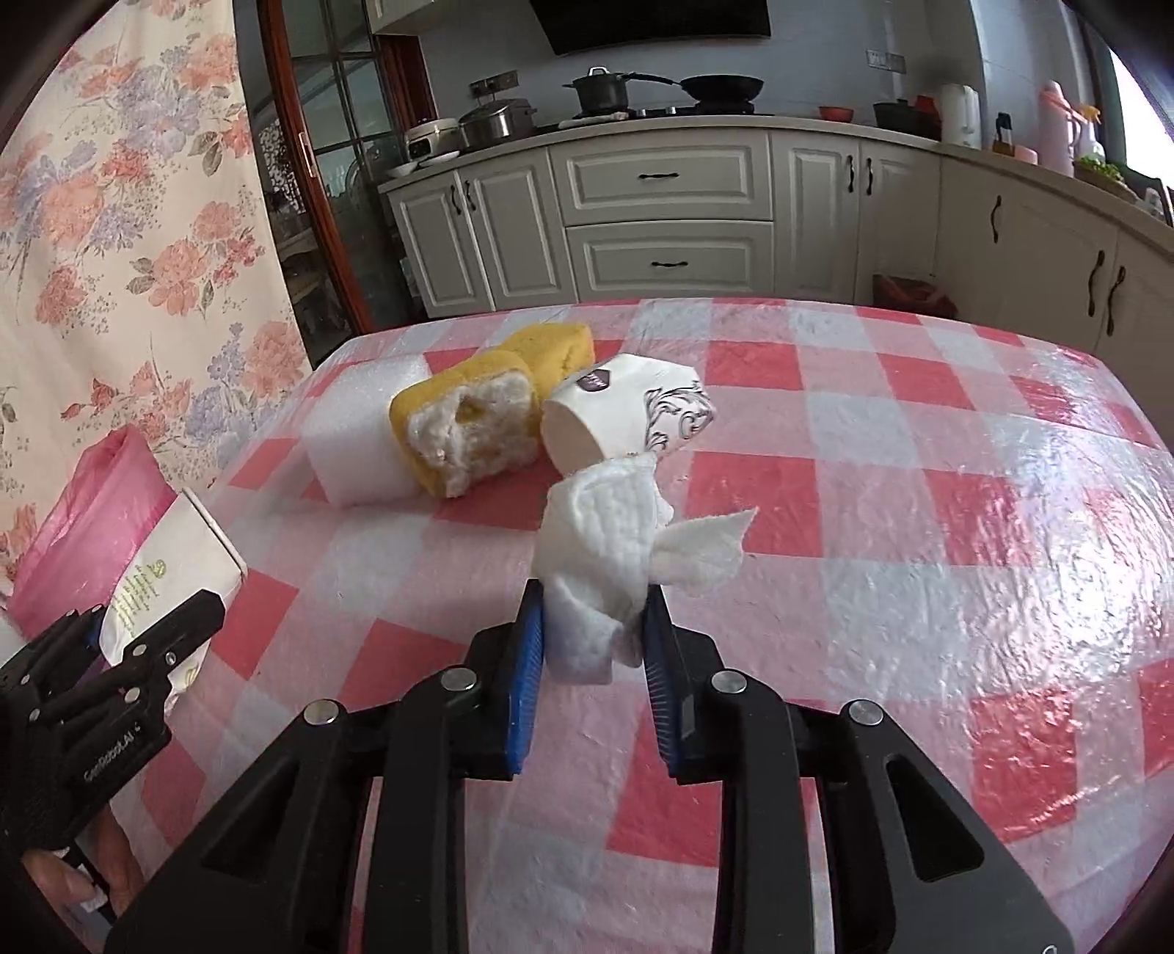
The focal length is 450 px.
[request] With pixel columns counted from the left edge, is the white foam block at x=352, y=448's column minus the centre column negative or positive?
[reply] negative
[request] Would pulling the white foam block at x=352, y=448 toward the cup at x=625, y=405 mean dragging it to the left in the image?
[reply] no
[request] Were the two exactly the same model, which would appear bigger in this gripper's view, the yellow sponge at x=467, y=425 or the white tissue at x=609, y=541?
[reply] the white tissue
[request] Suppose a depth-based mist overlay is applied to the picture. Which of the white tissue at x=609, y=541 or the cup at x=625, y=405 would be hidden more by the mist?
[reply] the cup
